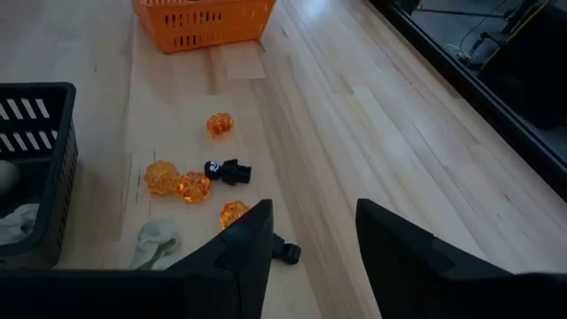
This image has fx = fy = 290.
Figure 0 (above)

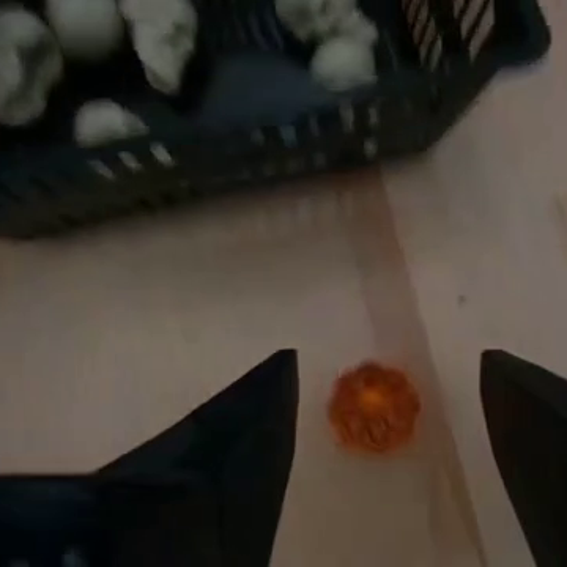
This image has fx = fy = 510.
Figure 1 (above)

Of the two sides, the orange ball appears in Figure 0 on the left.
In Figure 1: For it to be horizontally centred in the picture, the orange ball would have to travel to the left.
